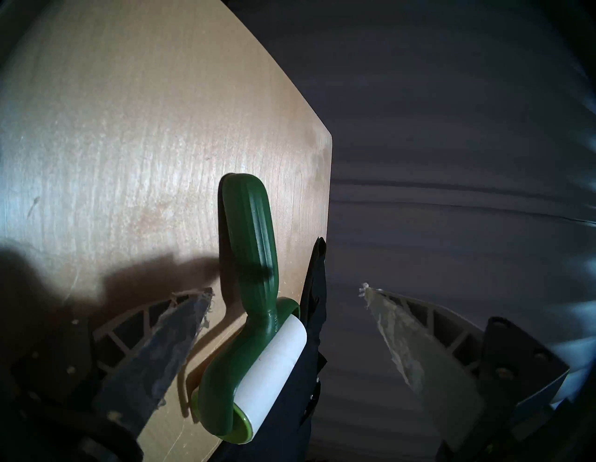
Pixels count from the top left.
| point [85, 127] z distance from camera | 65 mm |
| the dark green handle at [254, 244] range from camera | 136 mm |
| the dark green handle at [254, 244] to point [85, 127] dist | 97 mm |
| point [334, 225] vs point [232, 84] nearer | point [232, 84] |
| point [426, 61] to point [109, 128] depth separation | 711 mm |
